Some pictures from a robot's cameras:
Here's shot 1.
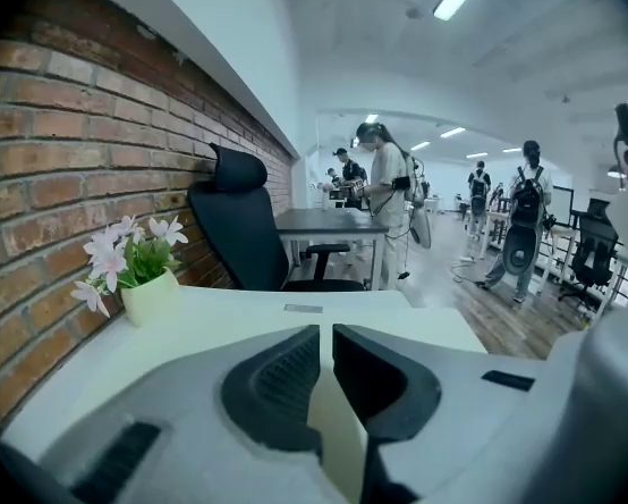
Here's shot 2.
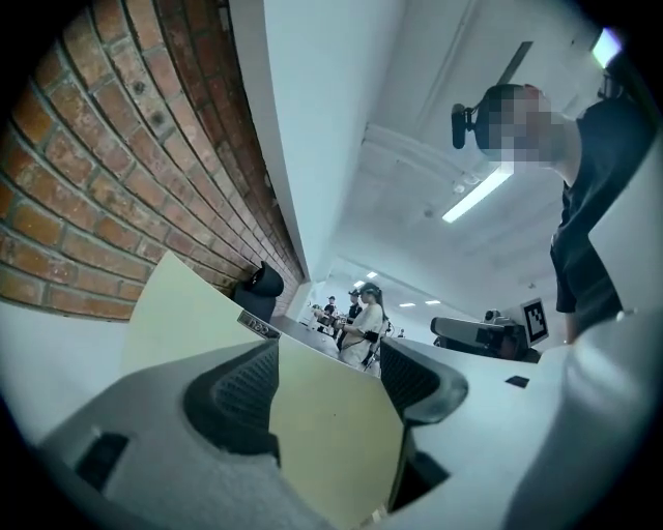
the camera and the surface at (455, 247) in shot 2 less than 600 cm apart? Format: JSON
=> {"result": true}
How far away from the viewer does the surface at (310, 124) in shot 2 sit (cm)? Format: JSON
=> {"result_cm": 48.2}
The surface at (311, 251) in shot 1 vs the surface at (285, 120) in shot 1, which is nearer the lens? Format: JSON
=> {"result": "surface at (311, 251) in shot 1"}
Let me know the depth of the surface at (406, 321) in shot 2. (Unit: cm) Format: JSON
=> {"result_cm": 441.9}
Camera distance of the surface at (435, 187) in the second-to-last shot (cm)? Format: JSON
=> {"result_cm": 385.0}
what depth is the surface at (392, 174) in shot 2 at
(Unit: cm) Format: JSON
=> {"result_cm": 198.6}
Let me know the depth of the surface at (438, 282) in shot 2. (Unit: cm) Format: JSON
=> {"result_cm": 263.1}
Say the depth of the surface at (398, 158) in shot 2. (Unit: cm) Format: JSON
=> {"result_cm": 147.9}
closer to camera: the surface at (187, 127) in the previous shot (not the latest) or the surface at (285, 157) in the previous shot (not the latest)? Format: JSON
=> {"result": "surface at (187, 127) in the previous shot (not the latest)"}
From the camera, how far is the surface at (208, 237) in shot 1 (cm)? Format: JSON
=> {"result_cm": 44.5}
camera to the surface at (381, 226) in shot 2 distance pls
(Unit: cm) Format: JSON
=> {"result_cm": 295.0}
